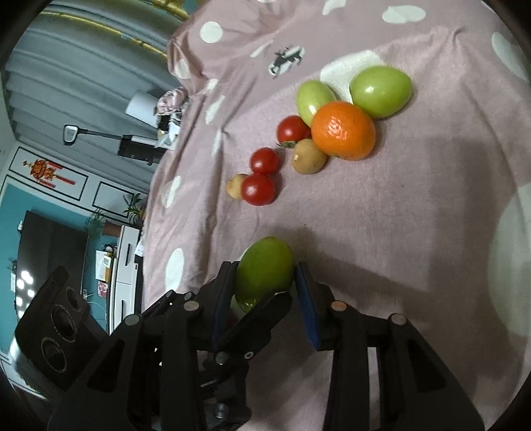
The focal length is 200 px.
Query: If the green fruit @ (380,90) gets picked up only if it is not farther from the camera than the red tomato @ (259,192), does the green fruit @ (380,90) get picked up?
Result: yes
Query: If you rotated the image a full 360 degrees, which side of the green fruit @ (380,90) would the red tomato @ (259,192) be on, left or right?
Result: left
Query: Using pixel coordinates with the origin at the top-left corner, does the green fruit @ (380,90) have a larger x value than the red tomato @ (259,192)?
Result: yes
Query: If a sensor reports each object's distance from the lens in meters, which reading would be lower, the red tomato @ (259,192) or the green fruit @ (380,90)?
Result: the green fruit
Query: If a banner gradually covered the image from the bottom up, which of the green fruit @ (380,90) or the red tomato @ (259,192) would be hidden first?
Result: the red tomato
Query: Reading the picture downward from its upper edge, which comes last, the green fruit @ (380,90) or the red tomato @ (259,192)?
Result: the red tomato
